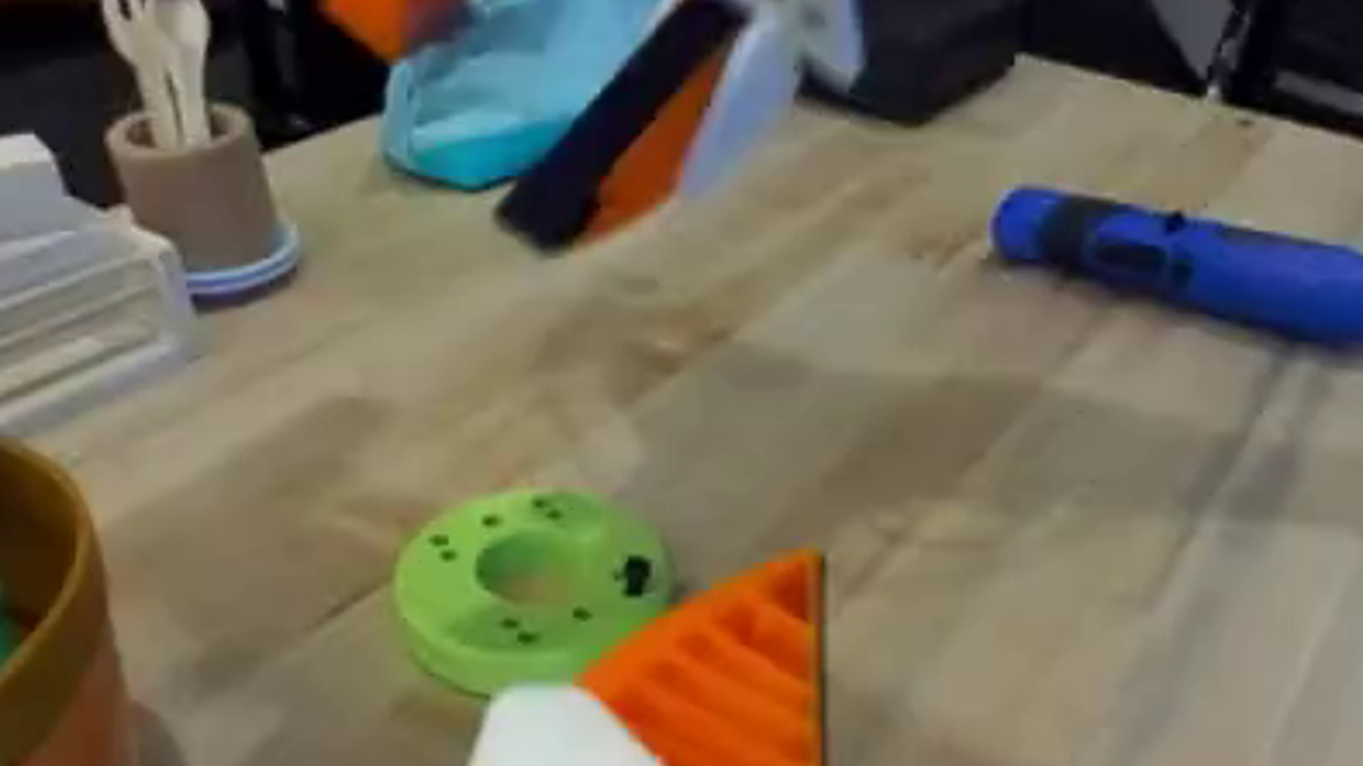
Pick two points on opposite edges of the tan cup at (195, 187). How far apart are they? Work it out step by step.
Actual size ≈ 5.6 cm
Edges: (130, 205), (263, 170)
Size in the image = sqrt((263 - 130)^2 + (205 - 170)^2) = 138 px
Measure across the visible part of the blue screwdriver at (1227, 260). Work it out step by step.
Actual size ≈ 4.2 cm
Edges: (1217, 316), (1234, 228)
Size in the image = sqrt((1234 - 1217)^2 + (316 - 228)^2) = 90 px
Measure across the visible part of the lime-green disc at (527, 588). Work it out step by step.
Actual size ≈ 8.3 cm
Edges: (403, 620), (664, 555)
Size in the image = sqrt((664 - 403)^2 + (620 - 555)^2) = 269 px
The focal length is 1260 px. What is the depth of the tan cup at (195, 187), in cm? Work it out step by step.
Depth = focal length * actual size / size in the image = 1260 * 5.6 / 138 = 51.1 cm
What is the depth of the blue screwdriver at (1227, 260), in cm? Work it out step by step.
Depth = focal length * actual size / size in the image = 1260 * 4.2 / 90 = 58.8 cm
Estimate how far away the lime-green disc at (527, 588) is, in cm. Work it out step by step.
Depth = focal length * actual size / size in the image = 1260 * 8.3 / 269 = 38.9 cm
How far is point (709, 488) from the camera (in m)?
0.484
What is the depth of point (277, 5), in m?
2.577
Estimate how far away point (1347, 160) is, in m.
0.831
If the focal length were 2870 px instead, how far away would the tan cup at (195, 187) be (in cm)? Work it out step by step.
Depth = focal length * actual size / size in the image = 2870 * 5.6 / 138 = 116.5 cm
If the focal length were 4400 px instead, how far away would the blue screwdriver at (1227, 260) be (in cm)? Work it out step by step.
Depth = focal length * actual size / size in the image = 4400 * 4.2 / 90 = 205.3 cm
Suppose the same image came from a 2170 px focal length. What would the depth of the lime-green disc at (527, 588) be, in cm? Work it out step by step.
Depth = focal length * actual size / size in the image = 2170 * 8.3 / 269 = 67.0 cm
